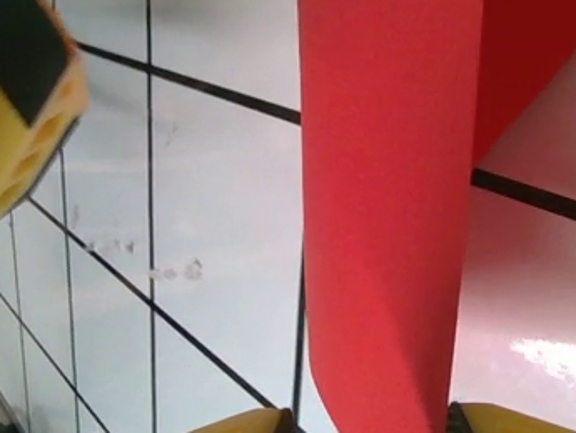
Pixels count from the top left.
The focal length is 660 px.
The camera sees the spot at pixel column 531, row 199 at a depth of one hundred thirty millimetres.
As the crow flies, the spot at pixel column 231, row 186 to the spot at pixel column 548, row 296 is one hundred nineteen millimetres.
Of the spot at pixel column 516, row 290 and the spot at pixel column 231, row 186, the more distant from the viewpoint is the spot at pixel column 231, row 186.
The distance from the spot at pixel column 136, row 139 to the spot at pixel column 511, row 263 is one hundred eighty-one millimetres.
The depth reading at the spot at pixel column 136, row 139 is two hundred seventy-six millimetres.
